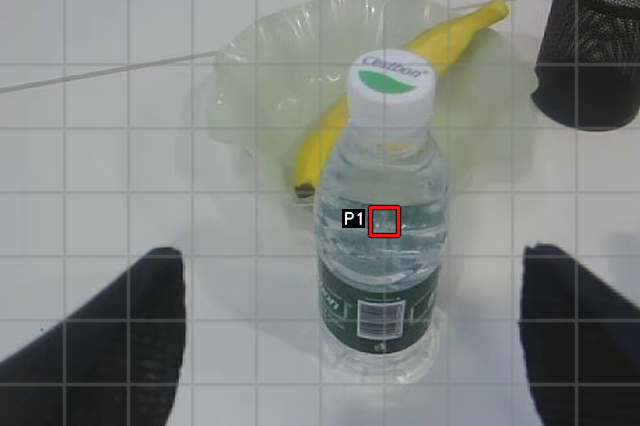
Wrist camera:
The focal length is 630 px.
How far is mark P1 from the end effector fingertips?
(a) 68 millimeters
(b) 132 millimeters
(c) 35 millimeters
b
